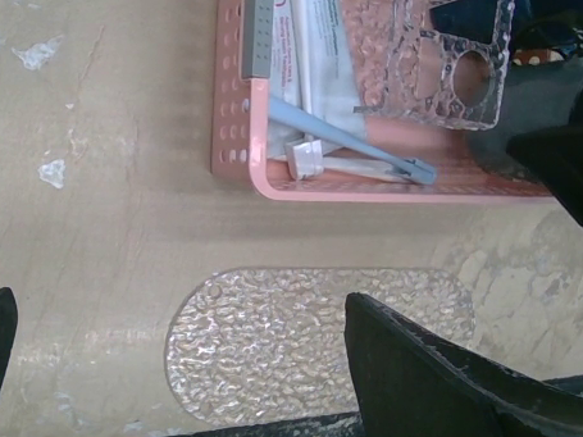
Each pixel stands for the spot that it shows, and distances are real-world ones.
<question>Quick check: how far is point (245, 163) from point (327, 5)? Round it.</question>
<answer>13 centimeters</answer>
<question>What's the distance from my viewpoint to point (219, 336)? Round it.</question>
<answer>39 centimeters</answer>
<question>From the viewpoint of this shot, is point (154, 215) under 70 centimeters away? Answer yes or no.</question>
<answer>yes</answer>
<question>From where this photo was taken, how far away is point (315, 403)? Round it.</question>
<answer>45 centimeters</answer>
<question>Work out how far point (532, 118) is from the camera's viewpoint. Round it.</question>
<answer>39 centimeters</answer>
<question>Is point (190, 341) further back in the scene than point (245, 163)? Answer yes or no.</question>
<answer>yes</answer>
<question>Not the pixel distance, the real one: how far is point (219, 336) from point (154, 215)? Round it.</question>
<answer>10 centimeters</answer>
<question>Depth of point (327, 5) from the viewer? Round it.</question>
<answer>37 centimeters</answer>
